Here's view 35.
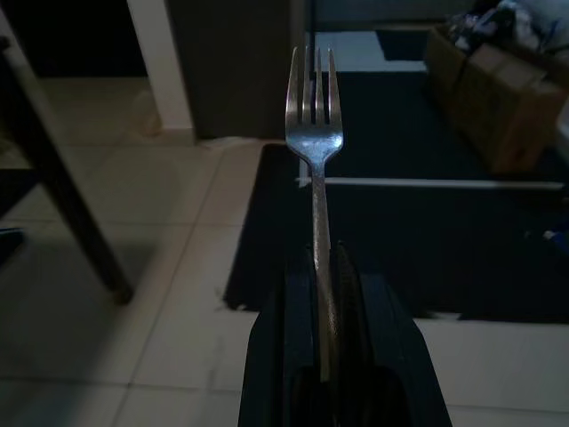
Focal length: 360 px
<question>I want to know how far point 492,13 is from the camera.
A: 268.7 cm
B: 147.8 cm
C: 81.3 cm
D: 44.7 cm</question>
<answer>B</answer>
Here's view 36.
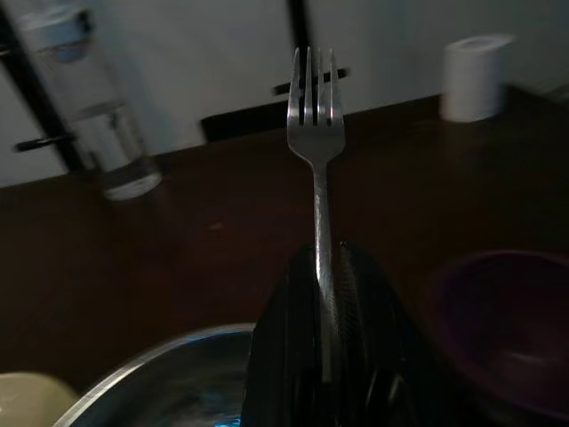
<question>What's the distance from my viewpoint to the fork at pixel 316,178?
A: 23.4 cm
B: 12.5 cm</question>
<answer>B</answer>
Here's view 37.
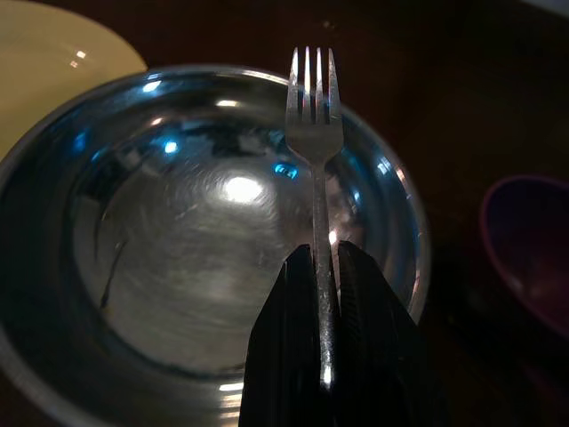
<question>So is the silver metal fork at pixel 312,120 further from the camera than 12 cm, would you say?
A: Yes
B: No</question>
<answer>A</answer>
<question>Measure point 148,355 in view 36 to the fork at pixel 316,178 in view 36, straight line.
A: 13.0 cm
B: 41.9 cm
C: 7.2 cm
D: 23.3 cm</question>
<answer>A</answer>
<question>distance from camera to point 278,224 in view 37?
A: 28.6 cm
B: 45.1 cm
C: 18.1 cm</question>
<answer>C</answer>
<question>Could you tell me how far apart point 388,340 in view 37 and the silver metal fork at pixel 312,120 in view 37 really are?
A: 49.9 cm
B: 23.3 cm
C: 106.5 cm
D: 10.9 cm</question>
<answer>D</answer>
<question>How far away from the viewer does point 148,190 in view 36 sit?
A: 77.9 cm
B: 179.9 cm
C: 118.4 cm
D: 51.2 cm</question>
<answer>D</answer>
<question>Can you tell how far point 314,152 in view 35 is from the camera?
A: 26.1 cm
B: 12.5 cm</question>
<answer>B</answer>
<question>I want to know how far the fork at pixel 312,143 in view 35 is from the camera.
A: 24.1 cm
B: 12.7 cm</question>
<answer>B</answer>
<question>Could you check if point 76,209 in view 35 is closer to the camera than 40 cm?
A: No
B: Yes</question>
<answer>A</answer>
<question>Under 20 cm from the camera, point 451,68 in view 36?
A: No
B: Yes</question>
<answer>A</answer>
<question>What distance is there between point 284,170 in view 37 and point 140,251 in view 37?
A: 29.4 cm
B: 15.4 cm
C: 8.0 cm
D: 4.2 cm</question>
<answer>C</answer>
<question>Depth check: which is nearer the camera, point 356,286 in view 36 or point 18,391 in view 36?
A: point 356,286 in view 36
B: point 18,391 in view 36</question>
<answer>A</answer>
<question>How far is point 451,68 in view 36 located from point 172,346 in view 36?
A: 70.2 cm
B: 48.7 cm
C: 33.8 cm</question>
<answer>B</answer>
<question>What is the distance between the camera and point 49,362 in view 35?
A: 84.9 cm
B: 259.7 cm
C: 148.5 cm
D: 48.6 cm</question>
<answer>A</answer>
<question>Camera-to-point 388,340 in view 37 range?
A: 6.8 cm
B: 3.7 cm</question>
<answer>A</answer>
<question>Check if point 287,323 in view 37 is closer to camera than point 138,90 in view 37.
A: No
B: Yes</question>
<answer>B</answer>
